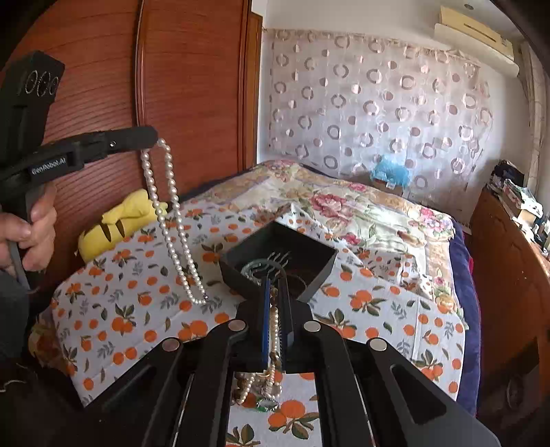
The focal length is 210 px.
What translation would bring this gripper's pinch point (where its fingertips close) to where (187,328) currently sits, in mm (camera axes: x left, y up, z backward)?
(121, -99, -128)

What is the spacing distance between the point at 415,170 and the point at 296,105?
53.20 inches

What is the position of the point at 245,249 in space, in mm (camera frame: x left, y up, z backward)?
(45, -27, -338)

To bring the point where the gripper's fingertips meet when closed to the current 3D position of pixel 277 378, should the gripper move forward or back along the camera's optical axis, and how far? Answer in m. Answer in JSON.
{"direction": "forward", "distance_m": 0.081}

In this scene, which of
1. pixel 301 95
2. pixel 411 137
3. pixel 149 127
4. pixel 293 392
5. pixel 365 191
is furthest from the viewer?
pixel 301 95

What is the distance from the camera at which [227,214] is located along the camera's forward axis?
1.605ft

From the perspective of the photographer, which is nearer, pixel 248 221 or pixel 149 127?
pixel 149 127

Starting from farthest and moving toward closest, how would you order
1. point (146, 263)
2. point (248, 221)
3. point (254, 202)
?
point (254, 202) → point (248, 221) → point (146, 263)

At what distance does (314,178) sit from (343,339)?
141.5 cm

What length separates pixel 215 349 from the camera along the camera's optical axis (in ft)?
0.213

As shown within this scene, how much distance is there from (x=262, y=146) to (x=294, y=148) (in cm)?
42.1

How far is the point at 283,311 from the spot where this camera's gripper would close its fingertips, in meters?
0.039

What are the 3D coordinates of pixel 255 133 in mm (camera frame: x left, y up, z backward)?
(210, 1136, -2247)

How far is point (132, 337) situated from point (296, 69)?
2.343 metres

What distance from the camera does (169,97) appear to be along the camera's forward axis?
2.510 ft

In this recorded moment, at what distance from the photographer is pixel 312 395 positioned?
0.191 m

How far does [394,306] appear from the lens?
291 millimetres

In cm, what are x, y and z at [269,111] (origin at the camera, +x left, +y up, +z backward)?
(5.0, 132.7, -207.6)

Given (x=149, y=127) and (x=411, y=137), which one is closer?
(x=149, y=127)

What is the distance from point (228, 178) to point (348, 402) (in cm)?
129.3

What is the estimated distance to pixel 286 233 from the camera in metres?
0.363

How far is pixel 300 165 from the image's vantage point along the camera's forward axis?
60.52 inches

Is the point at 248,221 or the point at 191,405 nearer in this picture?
the point at 191,405

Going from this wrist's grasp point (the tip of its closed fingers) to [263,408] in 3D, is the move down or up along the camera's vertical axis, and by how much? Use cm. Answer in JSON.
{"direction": "down", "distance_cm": 16.2}

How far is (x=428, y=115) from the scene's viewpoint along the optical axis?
128.3cm

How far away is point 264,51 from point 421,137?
1836 mm

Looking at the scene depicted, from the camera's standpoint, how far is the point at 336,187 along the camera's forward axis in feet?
4.330
